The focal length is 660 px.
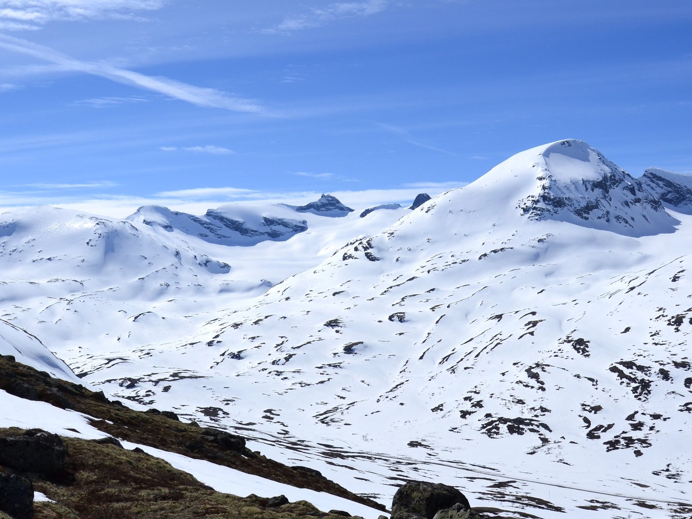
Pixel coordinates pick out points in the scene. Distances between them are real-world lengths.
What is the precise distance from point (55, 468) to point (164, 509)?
24.8 ft

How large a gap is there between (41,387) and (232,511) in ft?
138

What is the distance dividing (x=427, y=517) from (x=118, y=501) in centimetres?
1666

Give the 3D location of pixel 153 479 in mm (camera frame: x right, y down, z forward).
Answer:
(-11646, 13288, 41463)

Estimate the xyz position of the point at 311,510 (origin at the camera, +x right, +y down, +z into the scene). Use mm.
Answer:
(-1841, 13584, 36935)

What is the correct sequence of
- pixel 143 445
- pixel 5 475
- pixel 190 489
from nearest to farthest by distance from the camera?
pixel 5 475, pixel 190 489, pixel 143 445

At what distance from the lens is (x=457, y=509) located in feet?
113

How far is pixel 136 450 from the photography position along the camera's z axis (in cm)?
4842

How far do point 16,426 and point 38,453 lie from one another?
10.1 meters

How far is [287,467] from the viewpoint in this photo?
233ft

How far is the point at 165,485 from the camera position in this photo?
4095 centimetres

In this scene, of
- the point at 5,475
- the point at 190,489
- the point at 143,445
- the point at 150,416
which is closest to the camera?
the point at 5,475

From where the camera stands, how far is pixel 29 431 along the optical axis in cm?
3907

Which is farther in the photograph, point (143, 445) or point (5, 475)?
point (143, 445)

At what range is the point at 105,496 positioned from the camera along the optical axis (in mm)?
36189

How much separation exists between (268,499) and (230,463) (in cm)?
2338

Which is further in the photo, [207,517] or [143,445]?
[143,445]

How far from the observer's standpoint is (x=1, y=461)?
3659 centimetres

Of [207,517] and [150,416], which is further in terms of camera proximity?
[150,416]

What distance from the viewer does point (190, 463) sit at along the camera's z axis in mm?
53447

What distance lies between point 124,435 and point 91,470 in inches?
725

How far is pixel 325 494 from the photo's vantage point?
59711 millimetres

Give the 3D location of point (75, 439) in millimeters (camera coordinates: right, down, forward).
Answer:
(-17966, 11916, 45313)
